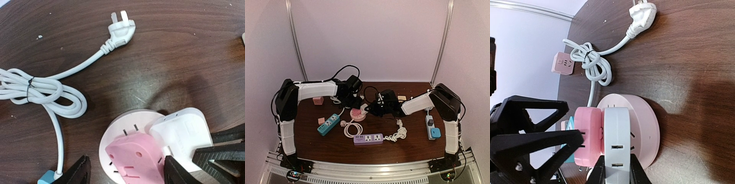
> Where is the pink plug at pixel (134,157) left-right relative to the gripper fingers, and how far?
Looks like 0.6 centimeters right.
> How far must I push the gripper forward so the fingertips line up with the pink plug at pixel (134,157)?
Around 0.7 centimeters to go.
